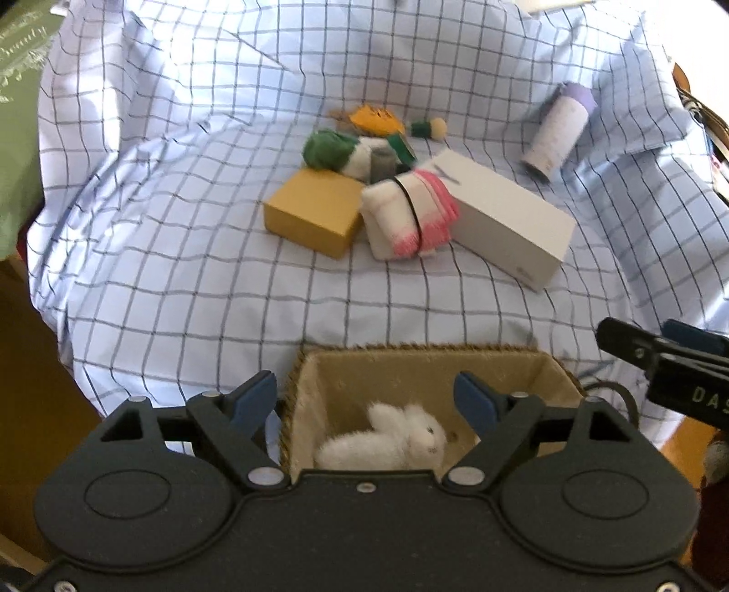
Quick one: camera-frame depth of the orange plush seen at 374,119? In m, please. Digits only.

0.420

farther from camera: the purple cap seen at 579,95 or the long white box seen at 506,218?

purple cap

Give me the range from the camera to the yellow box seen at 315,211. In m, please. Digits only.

0.303

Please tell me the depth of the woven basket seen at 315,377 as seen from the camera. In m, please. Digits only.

0.238

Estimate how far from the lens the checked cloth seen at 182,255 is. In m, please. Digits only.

0.291

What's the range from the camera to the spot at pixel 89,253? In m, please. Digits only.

0.272

